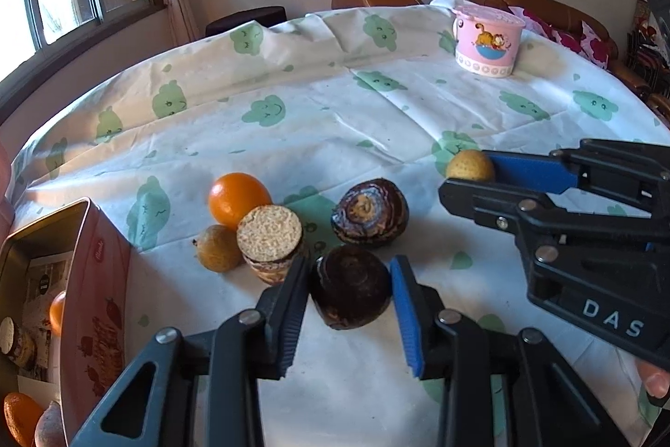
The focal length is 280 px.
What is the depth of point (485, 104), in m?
0.263
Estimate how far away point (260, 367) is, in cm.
6.4
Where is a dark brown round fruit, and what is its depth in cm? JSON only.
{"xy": [351, 283], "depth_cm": 10.7}
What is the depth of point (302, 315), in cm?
9.7
